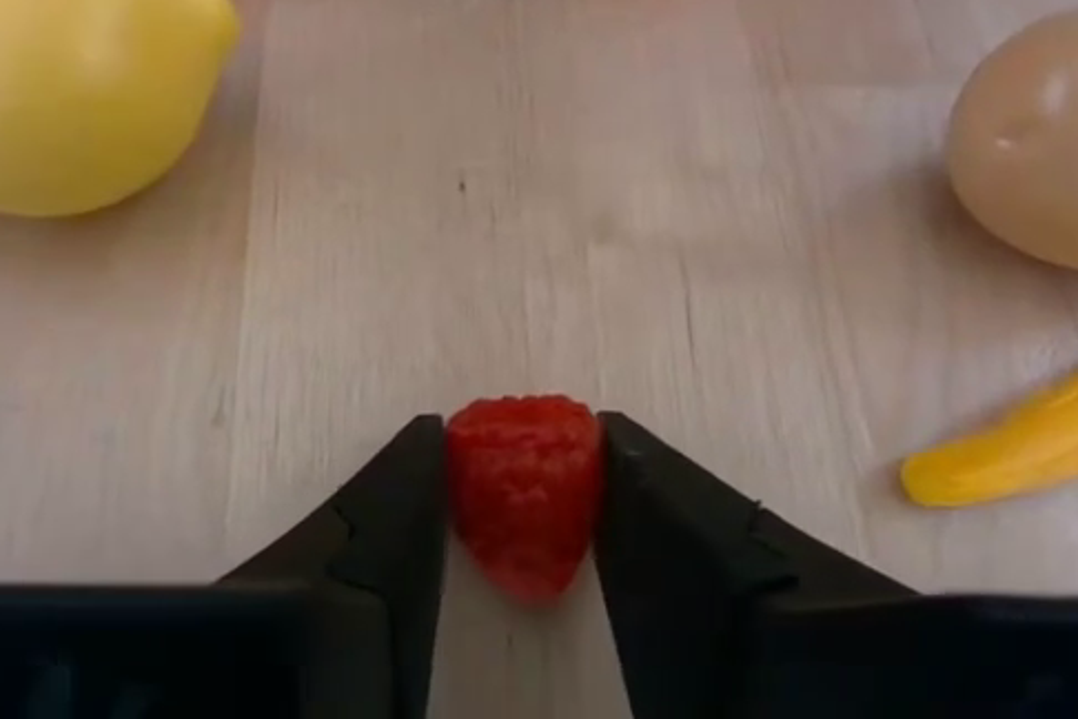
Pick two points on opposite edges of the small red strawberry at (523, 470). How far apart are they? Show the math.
True size ≈ 2.9 cm
Edges: (523, 396), (523, 602)
Size in pixels = 602 - 396 = 206 px
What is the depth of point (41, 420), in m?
0.11
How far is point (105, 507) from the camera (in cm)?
10.6
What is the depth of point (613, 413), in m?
0.11
